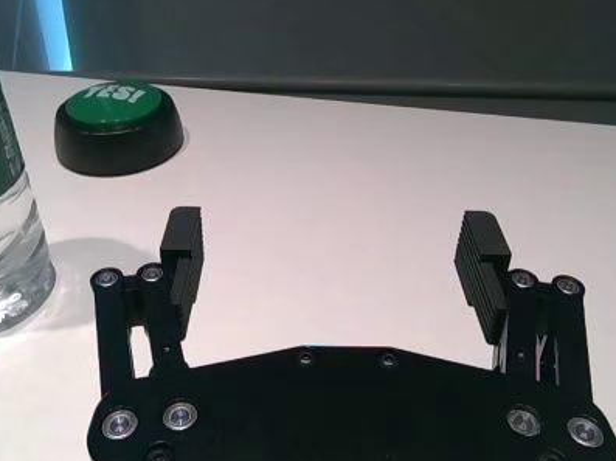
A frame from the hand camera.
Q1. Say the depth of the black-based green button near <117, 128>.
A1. 15.2 inches

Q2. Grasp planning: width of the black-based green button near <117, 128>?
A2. 3.2 inches

